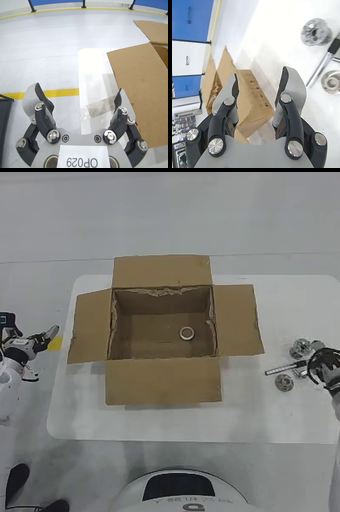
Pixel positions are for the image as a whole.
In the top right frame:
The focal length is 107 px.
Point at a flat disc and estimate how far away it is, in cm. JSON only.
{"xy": [335, 81], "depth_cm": 23.1}
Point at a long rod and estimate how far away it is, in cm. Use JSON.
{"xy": [336, 45], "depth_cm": 22.5}
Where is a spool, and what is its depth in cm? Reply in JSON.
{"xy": [316, 31], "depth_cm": 22.2}
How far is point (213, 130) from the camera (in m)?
0.07
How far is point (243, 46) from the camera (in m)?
0.57
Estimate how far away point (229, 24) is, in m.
2.17
